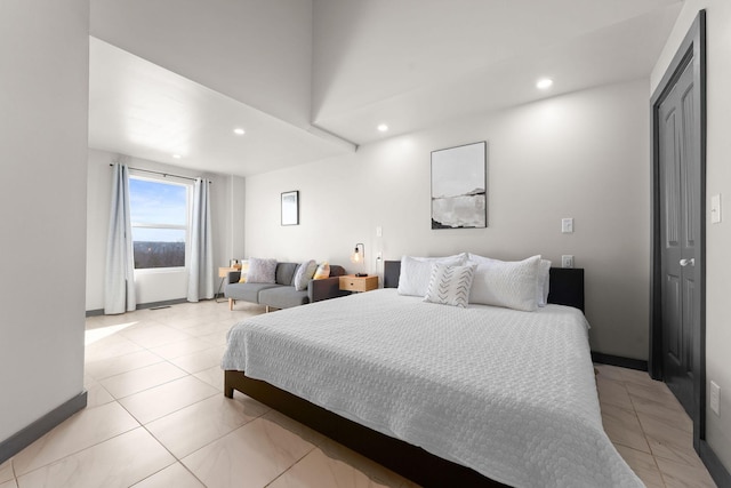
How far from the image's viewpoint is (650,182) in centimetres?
242

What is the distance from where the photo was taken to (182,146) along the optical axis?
4.19 m

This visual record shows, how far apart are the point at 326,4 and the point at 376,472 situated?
4223 mm

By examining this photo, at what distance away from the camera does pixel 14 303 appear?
5.04 ft

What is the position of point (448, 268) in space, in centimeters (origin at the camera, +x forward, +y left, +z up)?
(266, -71, -21)

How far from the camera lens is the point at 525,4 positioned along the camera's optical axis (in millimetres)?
2199

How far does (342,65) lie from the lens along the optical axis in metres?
3.21

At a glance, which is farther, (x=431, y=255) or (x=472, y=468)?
(x=431, y=255)

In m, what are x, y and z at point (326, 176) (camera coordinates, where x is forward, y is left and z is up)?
(4.65, 0.60, 1.02)

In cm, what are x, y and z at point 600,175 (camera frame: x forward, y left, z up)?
(266, -203, 59)

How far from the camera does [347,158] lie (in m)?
4.38

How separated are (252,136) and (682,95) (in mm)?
3840

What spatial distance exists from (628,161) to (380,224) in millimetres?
2484

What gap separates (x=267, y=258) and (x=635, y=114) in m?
4.99

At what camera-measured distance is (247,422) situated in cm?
179

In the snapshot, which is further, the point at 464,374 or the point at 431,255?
the point at 431,255

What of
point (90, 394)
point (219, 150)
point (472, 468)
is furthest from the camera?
point (219, 150)

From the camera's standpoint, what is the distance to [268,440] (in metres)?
1.62

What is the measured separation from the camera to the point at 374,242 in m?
4.07

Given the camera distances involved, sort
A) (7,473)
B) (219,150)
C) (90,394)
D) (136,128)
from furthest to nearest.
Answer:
(219,150)
(136,128)
(90,394)
(7,473)

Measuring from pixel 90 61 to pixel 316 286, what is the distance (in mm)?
2755

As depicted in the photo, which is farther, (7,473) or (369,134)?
(369,134)

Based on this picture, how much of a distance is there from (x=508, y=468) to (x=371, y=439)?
2.01 ft
